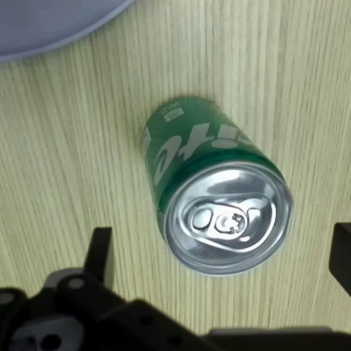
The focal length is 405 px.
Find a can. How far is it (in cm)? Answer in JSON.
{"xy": [215, 183], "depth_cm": 15.9}
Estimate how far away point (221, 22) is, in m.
0.230
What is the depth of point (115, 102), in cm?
24.3
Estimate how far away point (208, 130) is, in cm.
18.2
